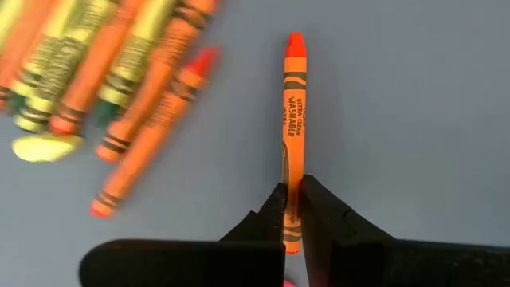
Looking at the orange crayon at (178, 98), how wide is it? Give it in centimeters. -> 1.0
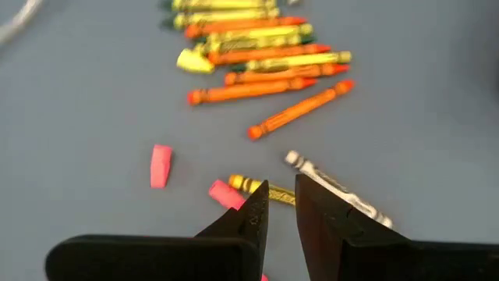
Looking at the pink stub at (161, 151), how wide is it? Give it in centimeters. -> 1.2
